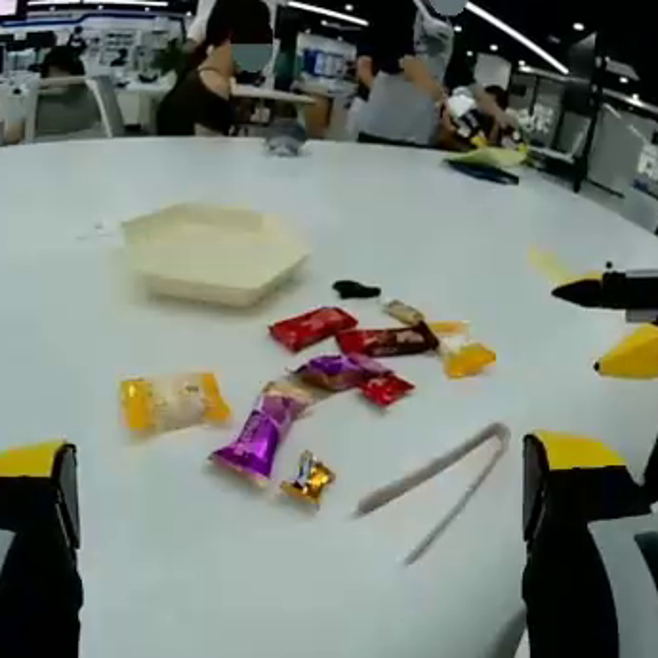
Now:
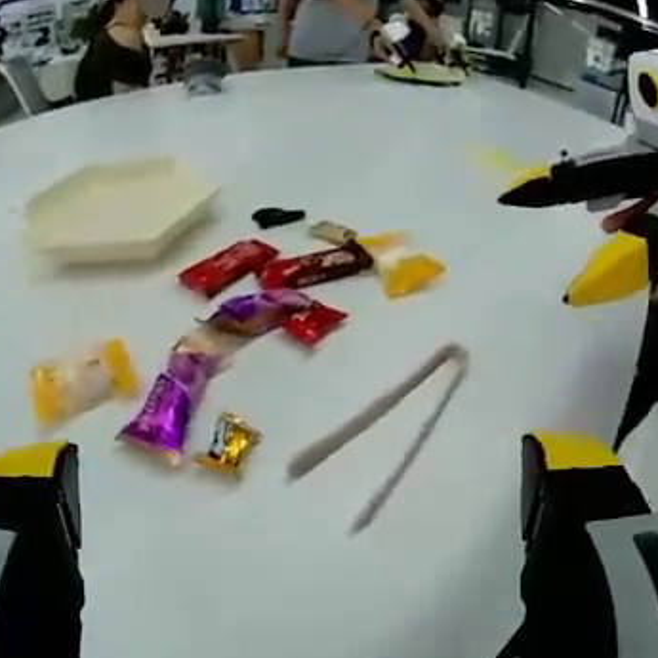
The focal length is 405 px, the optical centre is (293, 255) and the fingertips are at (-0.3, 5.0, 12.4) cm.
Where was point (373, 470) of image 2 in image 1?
[425, 517]
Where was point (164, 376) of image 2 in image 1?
[259, 413]
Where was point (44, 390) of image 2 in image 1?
[137, 404]
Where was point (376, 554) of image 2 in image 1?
[420, 586]
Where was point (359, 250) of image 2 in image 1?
[427, 333]
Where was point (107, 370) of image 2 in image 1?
[205, 398]
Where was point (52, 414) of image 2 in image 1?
[142, 427]
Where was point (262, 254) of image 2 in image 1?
[343, 321]
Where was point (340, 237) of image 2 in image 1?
[411, 318]
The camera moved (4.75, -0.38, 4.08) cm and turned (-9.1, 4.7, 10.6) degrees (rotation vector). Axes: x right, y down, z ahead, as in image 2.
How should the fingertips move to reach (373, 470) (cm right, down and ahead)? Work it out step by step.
In image 1: (425, 517)
Lens distortion: too large to triangulate
Estimated depth ≈ 19.3 cm
Right of the camera ≈ 4.3 cm
Down from the camera ≈ 11.6 cm
From the fingertips = (right, down, depth) − fingertips = (4.3, 11.6, 19.3) − (-0.3, 5.0, 12.4) = (4.6, 6.6, 6.9) cm
Between the fingers? no
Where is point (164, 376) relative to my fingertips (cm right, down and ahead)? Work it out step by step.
In image 1: (259, 413)
Lens distortion: too large to triangulate
Estimated depth ≈ 21.9 cm
Right of the camera ≈ -7.4 cm
Down from the camera ≈ 7.0 cm
From the fingertips = (right, down, depth) − fingertips = (-7.4, 7.0, 21.9) − (-0.3, 5.0, 12.4) = (-7.1, 2.0, 9.5) cm
Between the fingers? no
